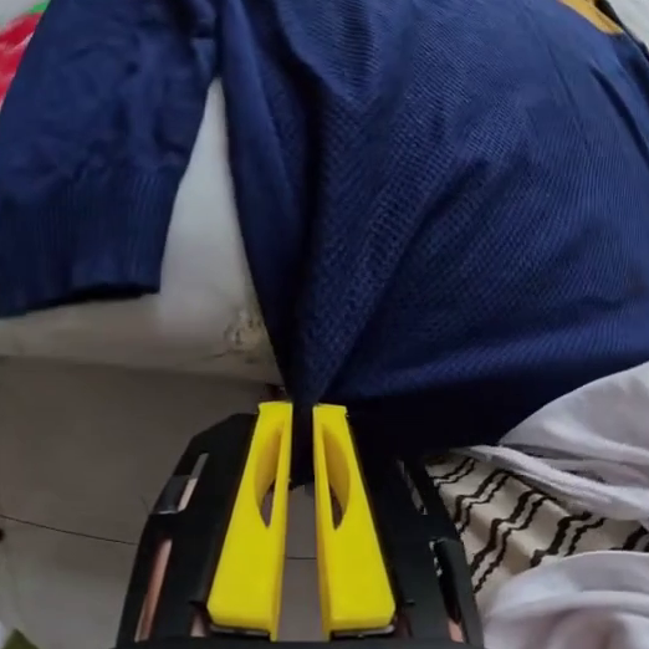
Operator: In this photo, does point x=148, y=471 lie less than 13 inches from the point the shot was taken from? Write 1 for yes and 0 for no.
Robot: 0
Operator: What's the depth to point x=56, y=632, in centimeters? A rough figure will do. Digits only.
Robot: 59
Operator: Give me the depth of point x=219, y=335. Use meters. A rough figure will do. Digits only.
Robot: 0.15
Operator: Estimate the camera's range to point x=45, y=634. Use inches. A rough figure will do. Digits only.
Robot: 23
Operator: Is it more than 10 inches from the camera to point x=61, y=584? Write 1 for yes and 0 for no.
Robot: 1
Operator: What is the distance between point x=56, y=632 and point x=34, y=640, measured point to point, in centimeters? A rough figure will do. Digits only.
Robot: 12
